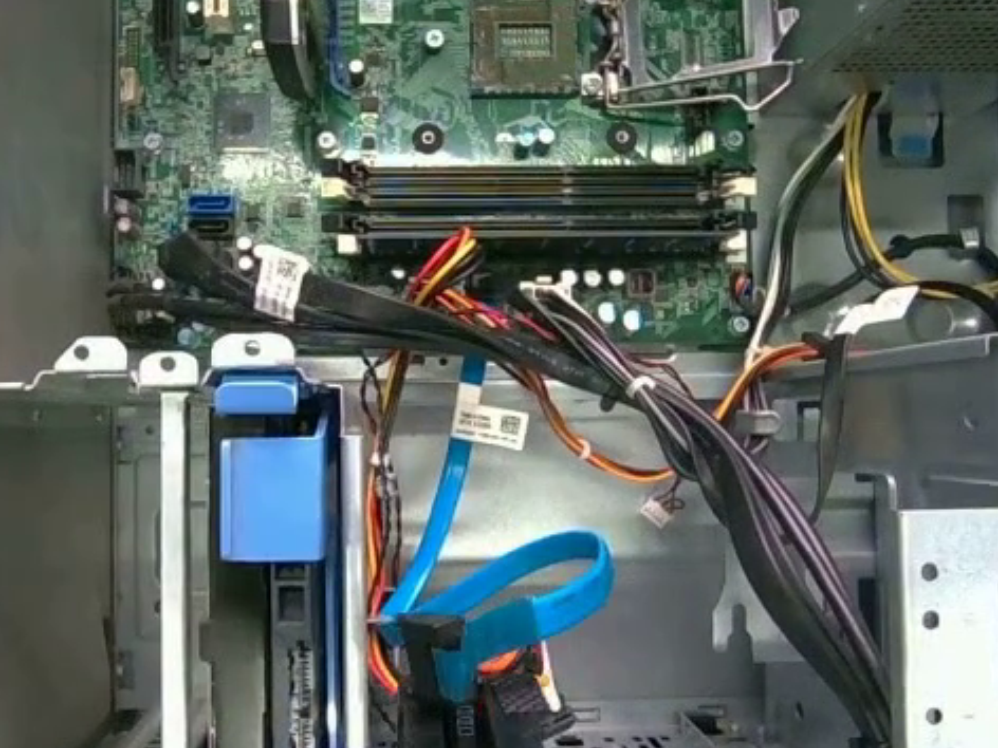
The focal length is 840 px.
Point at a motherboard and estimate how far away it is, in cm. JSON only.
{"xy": [368, 66], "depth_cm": 32.5}
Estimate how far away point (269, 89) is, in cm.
32.4
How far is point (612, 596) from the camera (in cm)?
33.5
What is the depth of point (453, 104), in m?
0.33
